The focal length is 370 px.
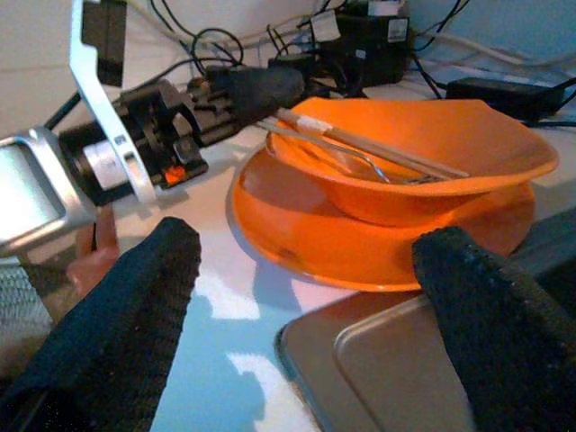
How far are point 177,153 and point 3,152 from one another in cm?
8.1

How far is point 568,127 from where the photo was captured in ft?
1.400

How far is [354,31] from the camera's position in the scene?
607 mm

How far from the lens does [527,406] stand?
2.44 inches

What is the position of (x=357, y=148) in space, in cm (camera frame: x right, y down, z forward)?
(5.3, -4.9, 26.7)

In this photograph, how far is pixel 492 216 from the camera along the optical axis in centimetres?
25.1

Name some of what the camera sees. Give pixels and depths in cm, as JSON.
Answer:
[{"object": "metal fork", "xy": [360, 164], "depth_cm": 29.3}, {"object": "plate", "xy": [360, 253], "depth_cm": 23.0}]

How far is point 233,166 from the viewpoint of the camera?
36.5 centimetres

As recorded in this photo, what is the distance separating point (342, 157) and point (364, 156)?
2.2 cm

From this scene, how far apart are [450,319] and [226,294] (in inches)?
5.93

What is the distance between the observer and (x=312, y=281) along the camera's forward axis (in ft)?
0.714

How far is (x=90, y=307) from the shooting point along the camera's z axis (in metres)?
0.063

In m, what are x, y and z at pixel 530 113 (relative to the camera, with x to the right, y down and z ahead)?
(0.304, -0.125, 0.446)

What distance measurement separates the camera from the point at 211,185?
0.334m

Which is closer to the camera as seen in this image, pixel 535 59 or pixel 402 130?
pixel 402 130

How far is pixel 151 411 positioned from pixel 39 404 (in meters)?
0.027

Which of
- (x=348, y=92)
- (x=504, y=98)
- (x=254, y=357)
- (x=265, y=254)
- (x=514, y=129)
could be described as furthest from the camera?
(x=348, y=92)

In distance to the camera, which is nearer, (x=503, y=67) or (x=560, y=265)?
(x=560, y=265)
